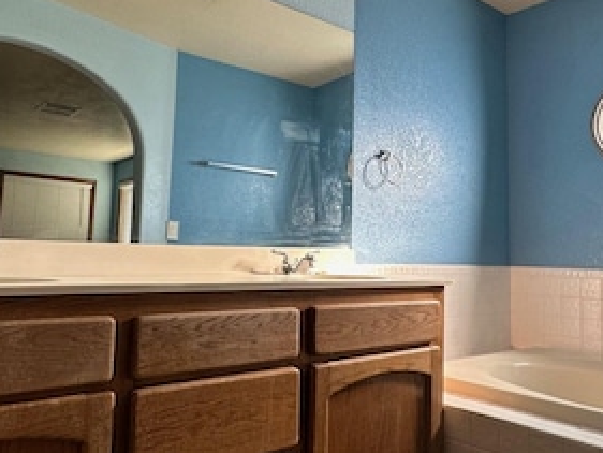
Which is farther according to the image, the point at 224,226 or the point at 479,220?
the point at 479,220

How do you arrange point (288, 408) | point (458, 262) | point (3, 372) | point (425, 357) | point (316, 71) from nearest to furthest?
point (3, 372), point (288, 408), point (425, 357), point (316, 71), point (458, 262)

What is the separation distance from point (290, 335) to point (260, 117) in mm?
944

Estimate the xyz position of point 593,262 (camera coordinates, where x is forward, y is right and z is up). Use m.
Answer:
(2.53, 1.41, -0.17)

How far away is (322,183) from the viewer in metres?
2.22

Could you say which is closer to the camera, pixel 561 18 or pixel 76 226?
pixel 76 226

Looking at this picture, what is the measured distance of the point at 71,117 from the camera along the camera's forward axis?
1.71 metres

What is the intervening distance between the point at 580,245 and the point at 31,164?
7.77 ft

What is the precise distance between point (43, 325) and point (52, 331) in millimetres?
21

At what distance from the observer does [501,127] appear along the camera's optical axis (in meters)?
2.89

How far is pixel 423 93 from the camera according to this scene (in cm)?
252

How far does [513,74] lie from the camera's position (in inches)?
114

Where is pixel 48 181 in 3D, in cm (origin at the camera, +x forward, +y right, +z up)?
(162, -72, 13)

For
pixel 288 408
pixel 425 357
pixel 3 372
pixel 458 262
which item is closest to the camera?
pixel 3 372

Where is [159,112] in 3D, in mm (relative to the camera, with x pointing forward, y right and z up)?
(1851, -466, 385)

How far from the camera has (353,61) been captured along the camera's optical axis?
7.38ft

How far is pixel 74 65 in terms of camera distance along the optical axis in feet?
5.61

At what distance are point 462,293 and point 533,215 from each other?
0.60m

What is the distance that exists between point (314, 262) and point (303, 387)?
67 cm

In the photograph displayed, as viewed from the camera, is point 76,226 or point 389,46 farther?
point 389,46

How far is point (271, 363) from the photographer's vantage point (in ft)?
4.75

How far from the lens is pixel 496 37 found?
114 inches

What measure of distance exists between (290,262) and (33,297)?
105 cm
